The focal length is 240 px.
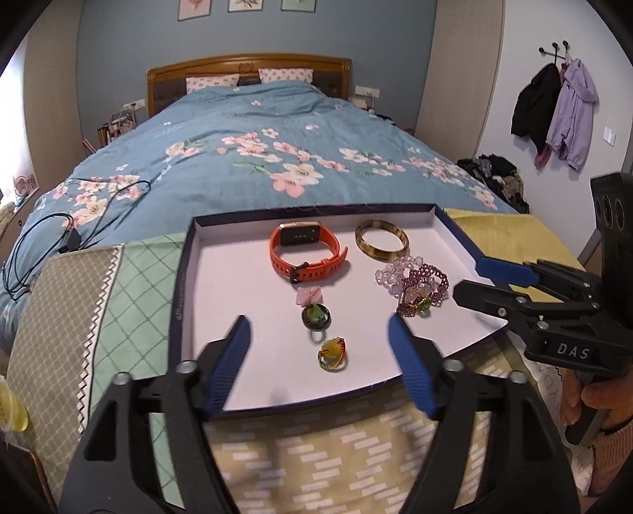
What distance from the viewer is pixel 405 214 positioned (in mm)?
290

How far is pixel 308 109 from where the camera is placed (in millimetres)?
1386

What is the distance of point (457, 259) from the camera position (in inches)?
10.33

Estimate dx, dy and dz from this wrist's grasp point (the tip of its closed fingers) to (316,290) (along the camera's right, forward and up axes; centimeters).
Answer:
(-0.2, 7.1, 0.5)

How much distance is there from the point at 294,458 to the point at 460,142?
232.6 centimetres

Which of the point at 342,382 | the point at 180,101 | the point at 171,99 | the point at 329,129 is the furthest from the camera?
the point at 171,99

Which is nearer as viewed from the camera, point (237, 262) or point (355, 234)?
point (237, 262)

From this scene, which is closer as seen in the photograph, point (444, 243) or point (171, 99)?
point (444, 243)

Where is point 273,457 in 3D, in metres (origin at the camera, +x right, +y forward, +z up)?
(-0.027, 0.107, -0.123)

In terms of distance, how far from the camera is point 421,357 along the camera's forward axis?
78 mm

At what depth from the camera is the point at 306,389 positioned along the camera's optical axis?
0.144 metres

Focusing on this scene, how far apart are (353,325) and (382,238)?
0.403 feet

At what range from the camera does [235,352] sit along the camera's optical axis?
0.089m

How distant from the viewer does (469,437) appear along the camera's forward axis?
3.9cm

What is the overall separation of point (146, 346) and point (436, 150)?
255.2 cm

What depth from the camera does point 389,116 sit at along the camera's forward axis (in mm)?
2164

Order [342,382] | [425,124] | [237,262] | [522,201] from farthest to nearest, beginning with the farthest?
[425,124], [522,201], [237,262], [342,382]

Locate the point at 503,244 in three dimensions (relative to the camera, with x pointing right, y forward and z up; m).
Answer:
(0.288, 0.300, 0.016)

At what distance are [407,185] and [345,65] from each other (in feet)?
6.074

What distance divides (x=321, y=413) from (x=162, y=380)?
109 millimetres

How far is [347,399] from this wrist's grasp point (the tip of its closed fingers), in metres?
0.062

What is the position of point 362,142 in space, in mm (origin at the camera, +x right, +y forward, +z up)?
(173, 898, 451)

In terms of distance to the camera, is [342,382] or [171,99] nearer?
[342,382]

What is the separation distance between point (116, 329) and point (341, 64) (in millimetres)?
2334

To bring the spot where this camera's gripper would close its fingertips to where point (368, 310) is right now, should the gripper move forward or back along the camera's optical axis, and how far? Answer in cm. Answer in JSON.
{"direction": "forward", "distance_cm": 6.7}

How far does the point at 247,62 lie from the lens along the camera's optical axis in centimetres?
147.1

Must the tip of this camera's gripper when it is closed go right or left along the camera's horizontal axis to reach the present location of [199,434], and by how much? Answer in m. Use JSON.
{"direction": "left", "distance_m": 0.030}
